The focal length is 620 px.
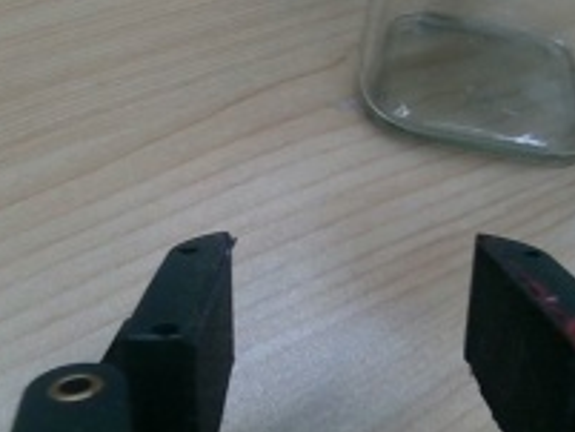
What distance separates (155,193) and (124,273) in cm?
2.5

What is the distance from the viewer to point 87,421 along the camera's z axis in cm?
6.0

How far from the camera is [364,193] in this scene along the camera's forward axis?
0.16 meters

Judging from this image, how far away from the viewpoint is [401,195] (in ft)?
0.54

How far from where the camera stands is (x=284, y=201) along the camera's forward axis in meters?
0.16

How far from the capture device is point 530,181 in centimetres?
17.1

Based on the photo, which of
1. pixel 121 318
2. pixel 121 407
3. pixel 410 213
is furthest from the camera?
pixel 410 213

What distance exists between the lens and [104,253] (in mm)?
144

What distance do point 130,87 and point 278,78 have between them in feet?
0.14

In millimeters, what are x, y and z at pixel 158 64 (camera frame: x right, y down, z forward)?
(-39, -46, 191)

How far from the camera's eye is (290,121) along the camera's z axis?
7.03 inches

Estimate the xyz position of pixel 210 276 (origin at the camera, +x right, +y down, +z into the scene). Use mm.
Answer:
(-11, 8, 85)

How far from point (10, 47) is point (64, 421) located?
16.1cm

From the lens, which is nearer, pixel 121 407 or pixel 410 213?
pixel 121 407

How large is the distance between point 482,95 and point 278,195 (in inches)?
2.81

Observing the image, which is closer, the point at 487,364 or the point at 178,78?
the point at 487,364

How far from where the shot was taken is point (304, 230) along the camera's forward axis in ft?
0.50

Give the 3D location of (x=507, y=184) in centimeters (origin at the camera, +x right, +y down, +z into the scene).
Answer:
(6.0, -0.8, 16.9)

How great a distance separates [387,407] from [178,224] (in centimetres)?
6.5

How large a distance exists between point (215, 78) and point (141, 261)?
0.07 metres

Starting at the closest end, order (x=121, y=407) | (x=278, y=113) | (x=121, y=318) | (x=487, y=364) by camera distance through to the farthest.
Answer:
(x=121, y=407) → (x=487, y=364) → (x=121, y=318) → (x=278, y=113)

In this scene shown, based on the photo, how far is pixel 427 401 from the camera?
126 mm
